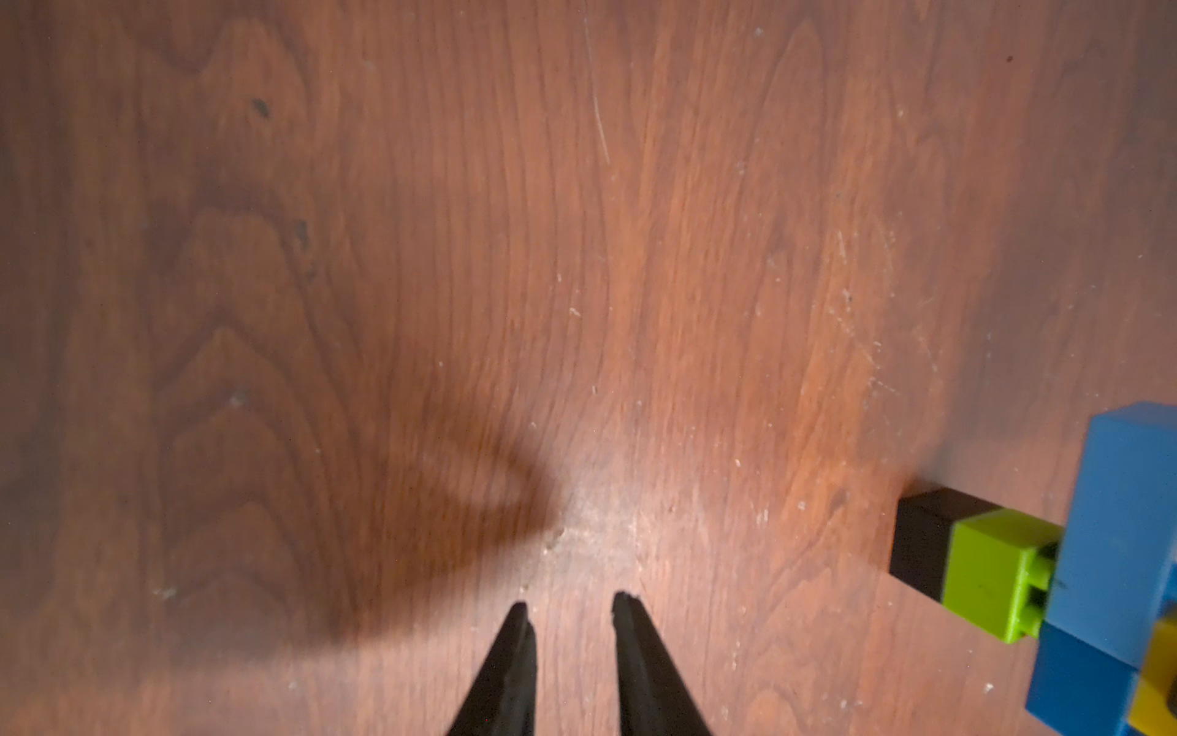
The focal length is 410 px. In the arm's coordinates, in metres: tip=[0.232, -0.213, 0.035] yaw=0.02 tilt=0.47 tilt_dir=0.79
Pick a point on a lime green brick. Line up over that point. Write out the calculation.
Lime green brick: pixel (1003, 548)
Spot straight below the gripper: (554, 550)
Offset right in the picture ≈ 0.146 m
Offset up in the picture ≈ -0.012 m
Picture right, in the arm's axes = (cos(yaw), sin(yaw)) = (cos(0.02), sin(0.02)) = (1.000, 0.020)
Picture up, in the arm's axes = (-sin(yaw), cos(yaw)) = (-0.020, 1.000)
Move = offset right × picture right + offset up × picture up = 0.146 × (1.000, 0.020) + (-0.012) × (-0.020, 1.000) = (0.146, -0.009) m
Target = tip + move = (0.232, -0.213) + (0.146, -0.009) = (0.378, -0.222) m
Length of the move = √(0.146² + (-0.009)²) = 0.146 m
Already lined up (within 0.02 m)? 0.146 ≥ 0.02, so no
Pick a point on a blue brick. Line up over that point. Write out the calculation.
Blue brick: pixel (1064, 681)
Spot straight below the gripper: (554, 550)
Offset right in the picture ≈ 0.148 m
Offset up in the picture ≈ -0.044 m
Picture right, in the arm's axes = (cos(yaw), sin(yaw)) = (cos(0.02), sin(0.02)) = (1.000, 0.020)
Picture up, in the arm's axes = (-sin(yaw), cos(yaw)) = (-0.020, 1.000)
Move = offset right × picture right + offset up × picture up = 0.148 × (1.000, 0.020) + (-0.044) × (-0.020, 1.000) = (0.149, -0.041) m
Target = tip + move = (0.232, -0.213) + (0.149, -0.041) = (0.381, -0.254) m
Length of the move = √(0.149² + (-0.041)²) = 0.155 m
Already lined up (within 0.02 m)? 0.155 ≥ 0.02, so no
